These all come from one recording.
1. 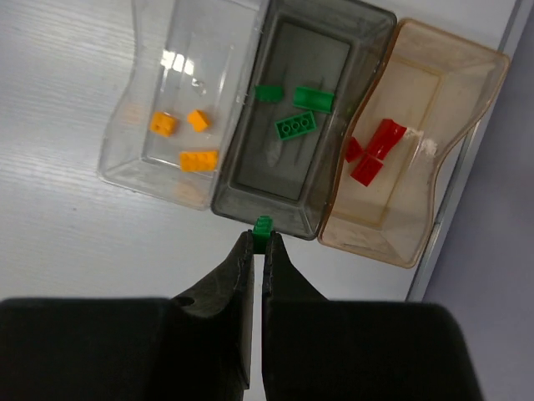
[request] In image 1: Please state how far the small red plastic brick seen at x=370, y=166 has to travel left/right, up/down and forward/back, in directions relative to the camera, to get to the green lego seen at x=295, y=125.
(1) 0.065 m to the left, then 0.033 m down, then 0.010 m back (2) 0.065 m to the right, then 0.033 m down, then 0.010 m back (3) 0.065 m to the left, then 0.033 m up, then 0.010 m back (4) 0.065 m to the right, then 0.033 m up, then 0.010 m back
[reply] (3)
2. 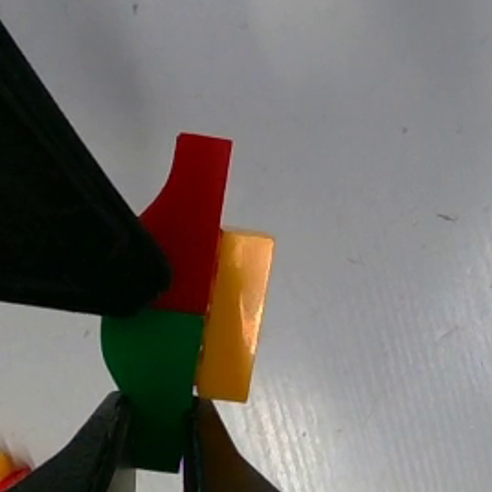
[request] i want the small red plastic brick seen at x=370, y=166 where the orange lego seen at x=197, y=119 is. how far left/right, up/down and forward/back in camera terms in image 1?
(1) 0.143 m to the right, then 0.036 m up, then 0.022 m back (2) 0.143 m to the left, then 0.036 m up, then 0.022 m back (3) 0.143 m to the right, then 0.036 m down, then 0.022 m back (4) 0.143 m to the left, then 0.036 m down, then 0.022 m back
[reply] (2)
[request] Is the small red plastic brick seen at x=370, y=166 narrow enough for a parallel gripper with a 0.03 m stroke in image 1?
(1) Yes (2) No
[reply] (1)
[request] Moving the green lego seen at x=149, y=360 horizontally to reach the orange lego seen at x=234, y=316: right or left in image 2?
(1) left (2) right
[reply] (2)
